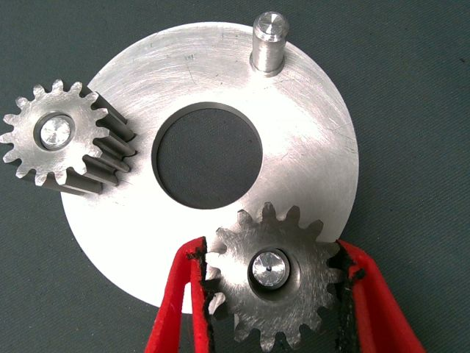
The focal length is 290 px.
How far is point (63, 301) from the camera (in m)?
0.122
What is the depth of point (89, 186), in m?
0.111
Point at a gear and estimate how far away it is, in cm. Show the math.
Location: (69, 137)
Edge pixels: (58, 189), (79, 82)
Span in pixels = √((79 - 58)² + (189 - 82)²) = 109 px
Real span ≈ 4.1 cm
Depth = focal length × real span / span in pixels = 290 × 4.1 / 109 = 10.9 cm
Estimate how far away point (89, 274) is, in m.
0.124
